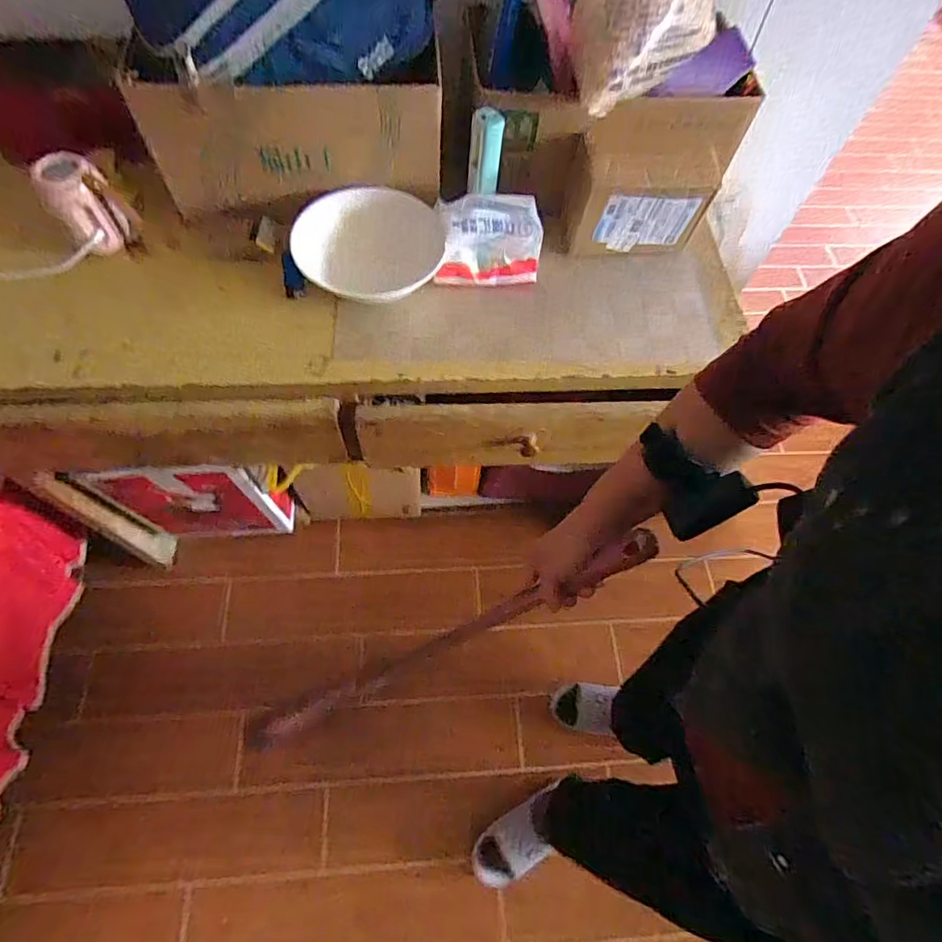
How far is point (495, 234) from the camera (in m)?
0.687
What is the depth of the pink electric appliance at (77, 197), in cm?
68.6
